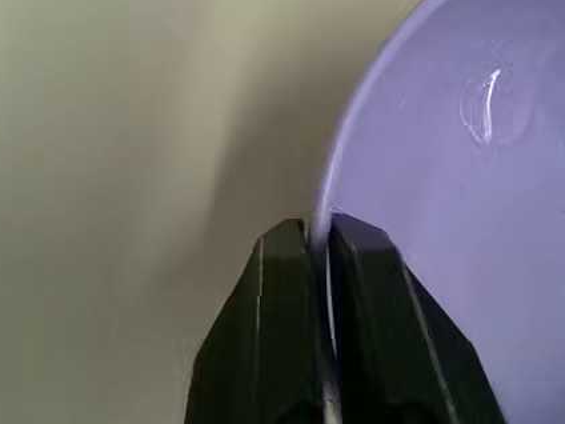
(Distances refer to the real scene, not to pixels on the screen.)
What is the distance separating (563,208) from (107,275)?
12.0 cm

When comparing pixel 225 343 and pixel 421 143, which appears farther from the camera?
pixel 421 143

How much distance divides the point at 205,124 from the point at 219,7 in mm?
36

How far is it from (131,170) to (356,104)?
2.95 inches

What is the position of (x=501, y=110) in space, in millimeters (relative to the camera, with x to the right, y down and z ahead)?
(54, -25, 126)

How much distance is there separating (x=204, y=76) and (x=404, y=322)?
10.4 cm

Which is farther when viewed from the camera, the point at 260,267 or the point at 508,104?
the point at 508,104

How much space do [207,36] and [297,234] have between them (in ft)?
0.299

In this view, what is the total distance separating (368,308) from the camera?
0.069 meters

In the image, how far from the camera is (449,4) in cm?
8.9

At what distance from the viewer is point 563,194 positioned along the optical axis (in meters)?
0.135

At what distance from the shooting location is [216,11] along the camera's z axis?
152mm

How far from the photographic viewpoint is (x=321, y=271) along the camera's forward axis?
8.4 cm

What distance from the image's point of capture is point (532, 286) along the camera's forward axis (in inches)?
5.37

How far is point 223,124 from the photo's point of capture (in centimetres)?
14.8

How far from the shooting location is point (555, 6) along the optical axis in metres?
0.107

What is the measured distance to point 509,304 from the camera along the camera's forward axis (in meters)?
0.136

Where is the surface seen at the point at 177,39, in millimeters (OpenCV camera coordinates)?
(-30, -50, 149)

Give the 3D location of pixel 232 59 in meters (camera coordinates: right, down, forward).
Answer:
(-0.014, -0.044, 0.151)

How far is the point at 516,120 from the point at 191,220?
3.45 inches

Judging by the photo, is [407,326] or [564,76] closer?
[407,326]
